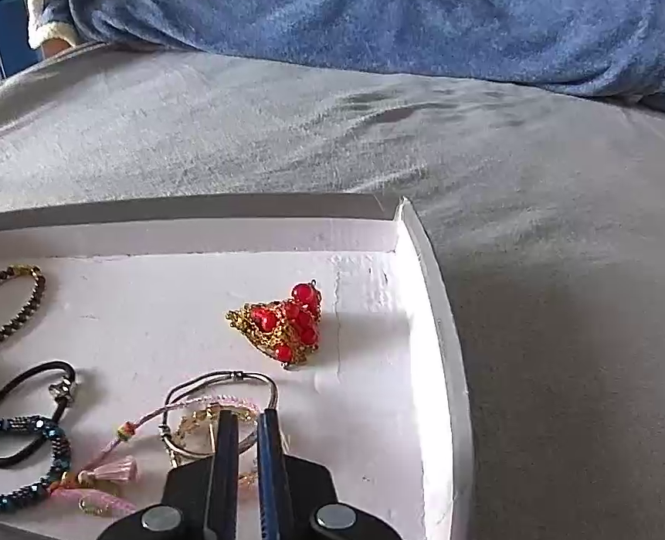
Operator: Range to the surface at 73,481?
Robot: It's roughly 0.145 m from the lens.
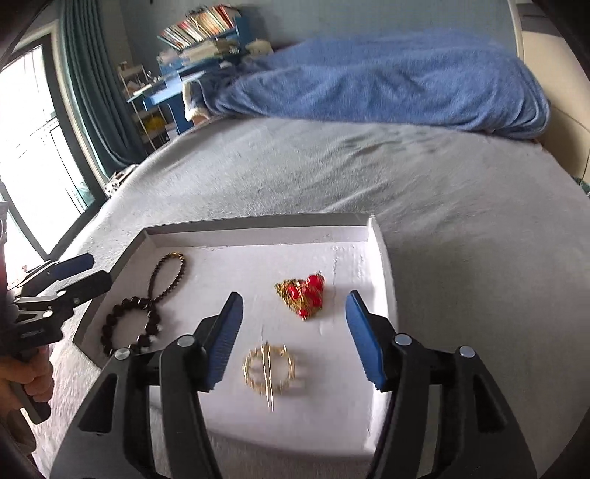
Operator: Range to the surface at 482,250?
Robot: It's roughly 0.183 m from the lens.
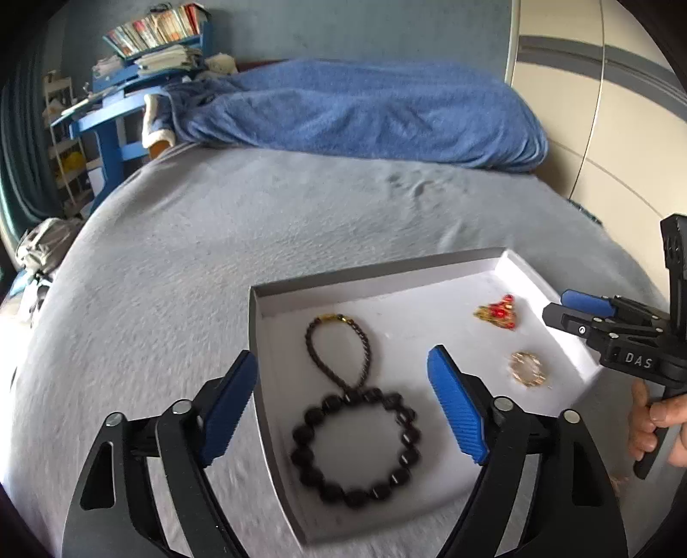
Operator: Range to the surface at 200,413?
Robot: It's roughly 0.066 m from the lens.
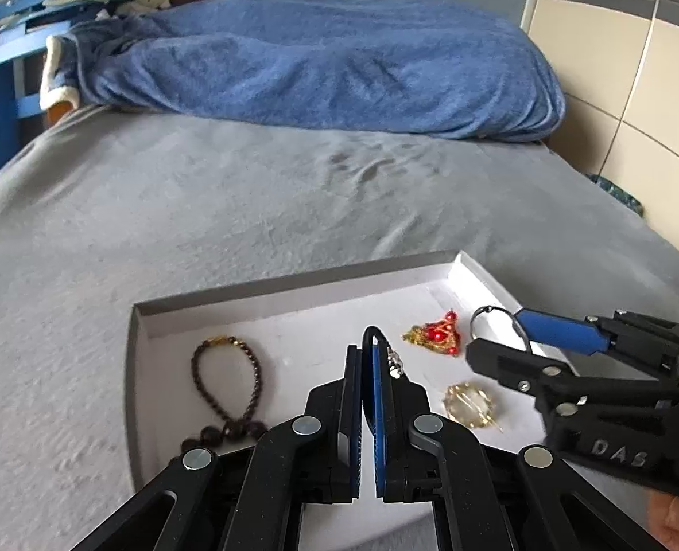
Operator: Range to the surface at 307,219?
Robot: It's roughly 0.402 m from the lens.
